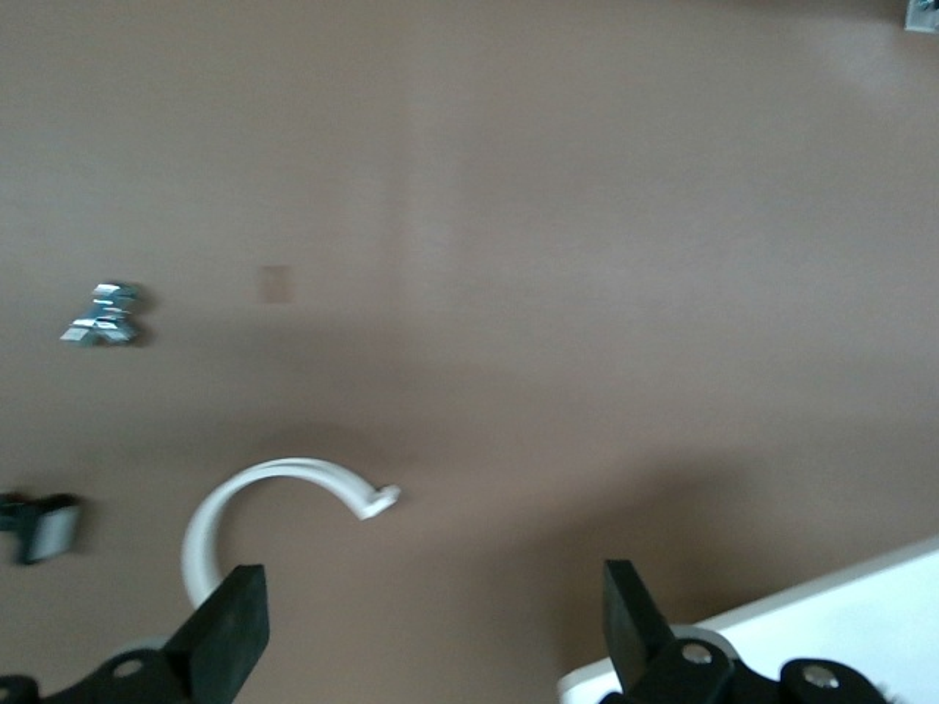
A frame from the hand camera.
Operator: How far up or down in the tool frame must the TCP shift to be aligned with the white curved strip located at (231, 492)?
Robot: Down 7.1 cm.
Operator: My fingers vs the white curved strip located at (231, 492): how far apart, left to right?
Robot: Left 18.6 cm.
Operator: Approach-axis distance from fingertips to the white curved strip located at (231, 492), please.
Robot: 28.7 cm.
